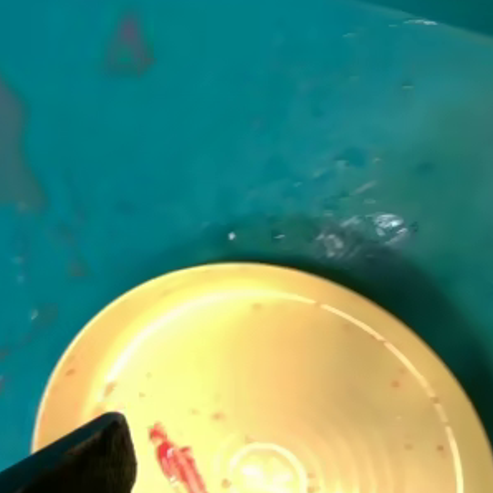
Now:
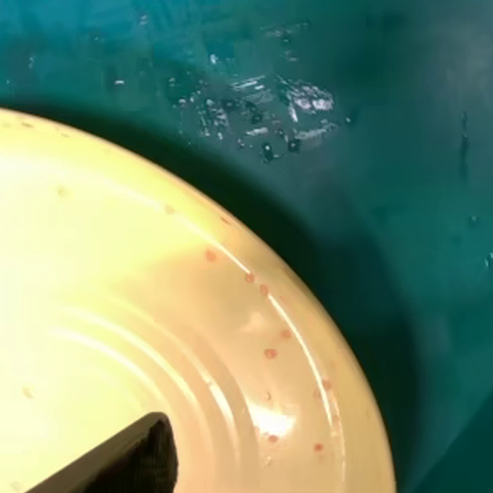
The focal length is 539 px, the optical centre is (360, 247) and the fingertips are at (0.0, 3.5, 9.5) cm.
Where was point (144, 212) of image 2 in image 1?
[303, 308]
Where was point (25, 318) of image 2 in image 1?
[244, 386]
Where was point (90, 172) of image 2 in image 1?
[272, 289]
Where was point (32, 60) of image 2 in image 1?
[231, 235]
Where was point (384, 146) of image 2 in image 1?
[438, 238]
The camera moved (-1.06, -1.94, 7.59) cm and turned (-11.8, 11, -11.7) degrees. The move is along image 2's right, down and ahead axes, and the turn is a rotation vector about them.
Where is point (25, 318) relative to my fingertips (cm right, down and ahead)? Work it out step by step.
In image 1: (244, 386)
Lens distortion: small
Without the rotation = (244, 386) rotated by (11.8, -11, 11.7) degrees = (119, 240)
Shift in x = 119 - 25 = 94 px
Pixels from centre = 119 - 360 = -241 px
Depth = (focal length * move right - pixels from centre * move ahead) / shift = (539 * (-1.06) - (-241) * 7.59) / 94 = (-571.34 - (-1829.19)) / 94 = 1257.85 / 94 = 13.4 cm
Right of the camera = (x - centre x) * depth / focal length = (25 - 360) * 13.4 / 539 = -8.3 cm
Down from the camera = (y - centre y) * depth / focal length = (318 - 247) * 13.4 / 539 = 1.8 cm
From the fingertips = (right, down, depth) - fingertips = (-8.3, 1.8, 13.4) - (0.0, 3.5, 9.5) = (-8.3, -1.7, 3.9) cm
Between the fingers? no
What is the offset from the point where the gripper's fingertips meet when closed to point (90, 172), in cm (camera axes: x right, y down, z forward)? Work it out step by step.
In image 1: (272, 289)
Lens distortion: small
Without the rotation = (272, 289) rotated by (11.8, -11, 11.7) degrees = (164, 146)
Shift in x = 164 - 90 = 74 px
Pixels from centre = 164 - 360 = -196 px
Depth = (focal length * move right - pixels from centre * move ahead) / shift = (539 * (-1.06) - (-196) * 7.59) / 74 = (-571.34 - (-1487.64)) / 74 = 916.3 / 74 = 12.4 cm
Right of the camera = (x - centre x) * depth / focal length = (90 - 360) * 12.4 / 539 = -6.2 cm
Down from the camera = (y - centre y) * depth / focal length = (172 - 247) * 12.4 / 539 = -1.7 cm
From the fingertips = (right, down, depth) - fingertips = (-6.2, -1.7, 12.4) - (0.0, 3.5, 9.5) = (-6.2, -5.2, 2.9) cm
Between the fingers? no
